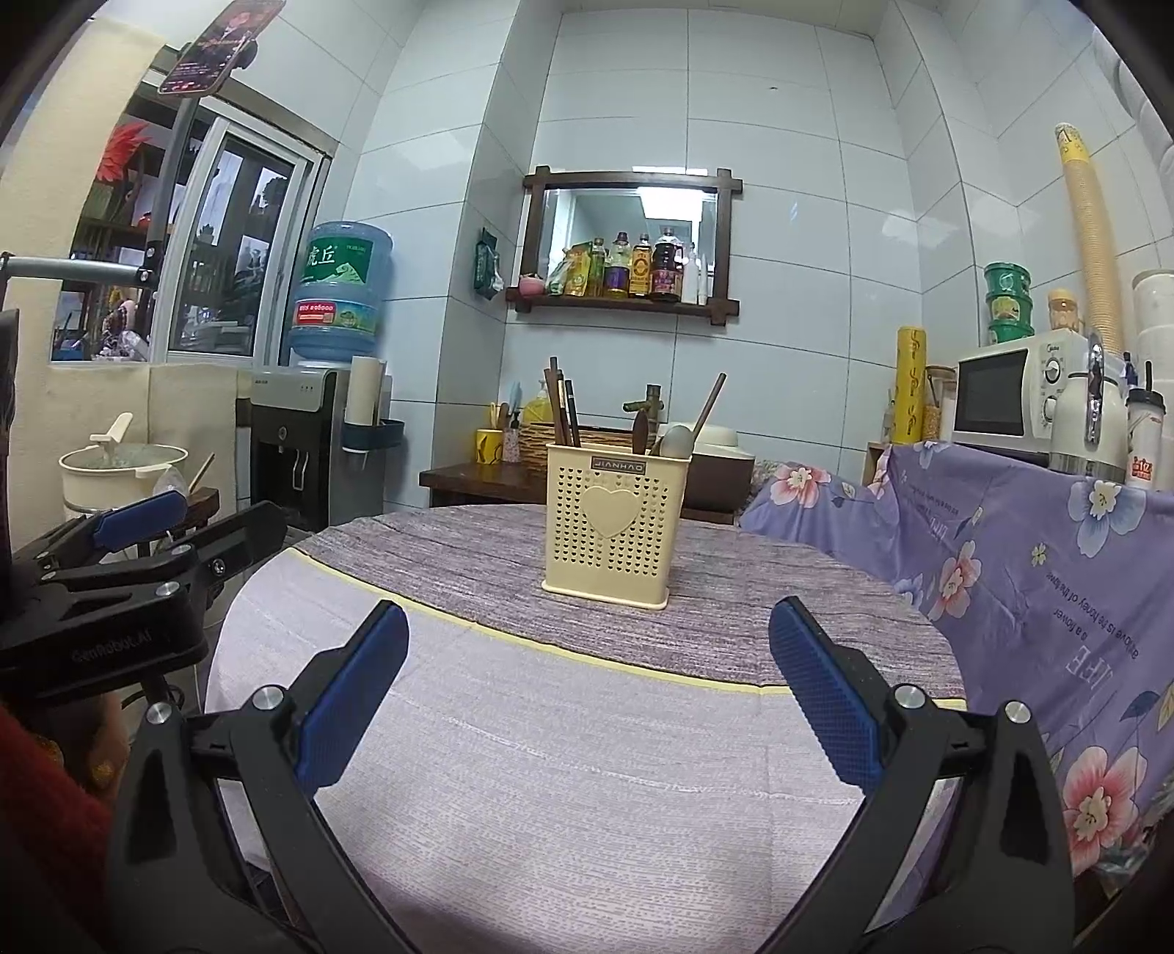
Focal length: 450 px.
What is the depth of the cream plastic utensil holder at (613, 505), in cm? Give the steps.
Actual size ≈ 12.8 cm
Opposite edges: (547, 514), (675, 535)
Apparent size = √((675 − 547)² + (535 − 514)²) = 130 px
Distance from the camera = focal length × actual size ÷ apparent size = 450 × 12.8 ÷ 130 = 44.3 cm
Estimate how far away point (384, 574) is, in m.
0.444
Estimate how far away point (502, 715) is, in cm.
25.3
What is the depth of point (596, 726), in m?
0.251
